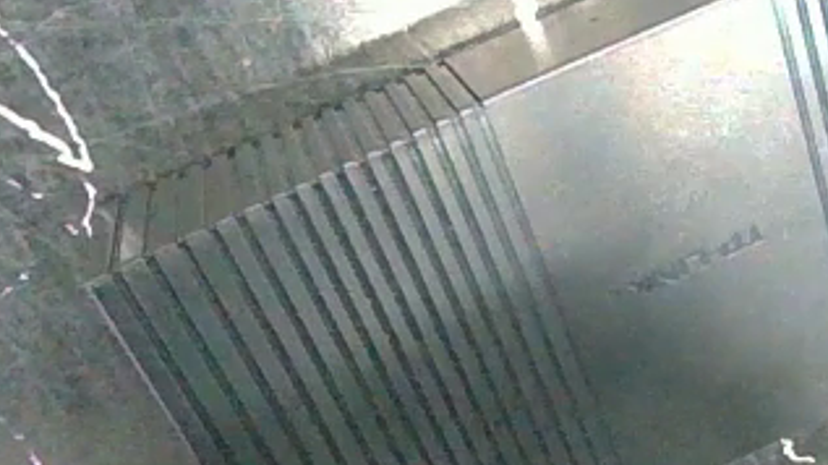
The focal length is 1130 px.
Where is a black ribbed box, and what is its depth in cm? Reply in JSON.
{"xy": [706, 205], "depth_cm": 14.7}
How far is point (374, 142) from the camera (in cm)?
13.6
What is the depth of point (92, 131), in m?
0.147
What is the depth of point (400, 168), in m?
0.134
